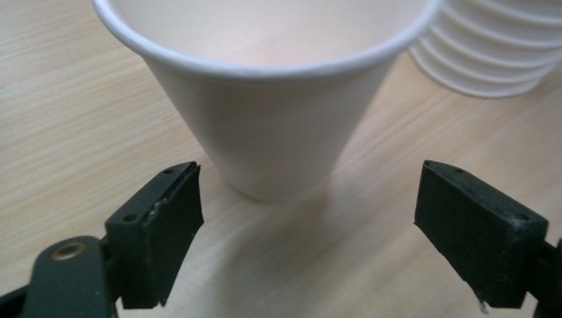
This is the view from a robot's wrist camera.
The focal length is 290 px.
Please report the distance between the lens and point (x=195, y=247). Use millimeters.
Roughly 130 millimeters.
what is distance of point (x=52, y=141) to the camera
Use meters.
Roughly 0.160 meters.
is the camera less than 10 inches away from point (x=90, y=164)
Yes
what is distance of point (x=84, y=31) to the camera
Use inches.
Around 8.2 inches.
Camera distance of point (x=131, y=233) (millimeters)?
It's about 62 millimeters away.
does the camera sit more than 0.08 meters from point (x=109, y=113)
Yes
